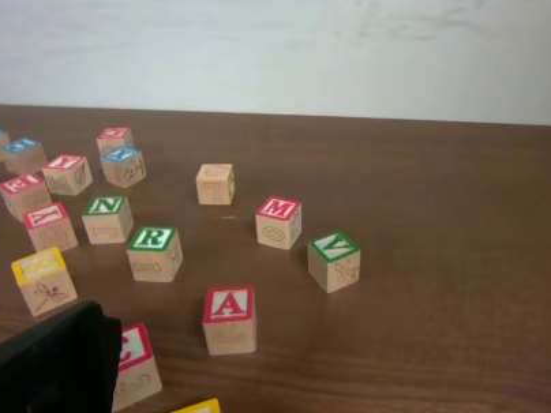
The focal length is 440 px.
Operator: Quick check: is the block near column 228, row 312 narrow enough for fingers that open to 0.02 m?
Robot: no
Operator: To put the cube near column 334, row 251 where the block near column 228, row 312 is, should it go right or left in the photo?
Robot: left
